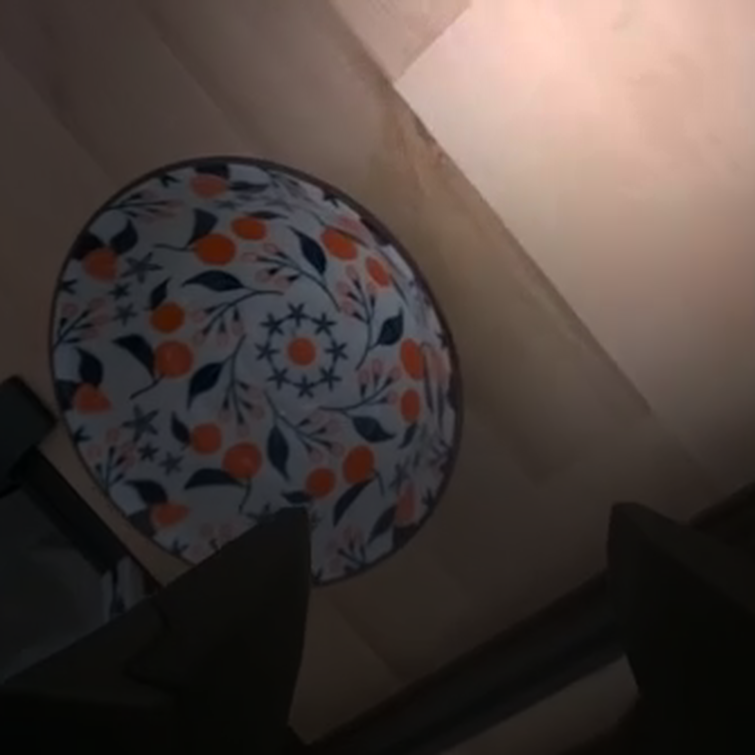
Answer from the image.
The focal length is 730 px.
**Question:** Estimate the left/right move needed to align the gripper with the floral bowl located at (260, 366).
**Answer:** Left 5.5 cm

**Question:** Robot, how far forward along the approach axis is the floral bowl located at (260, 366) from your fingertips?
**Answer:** 13.6 cm

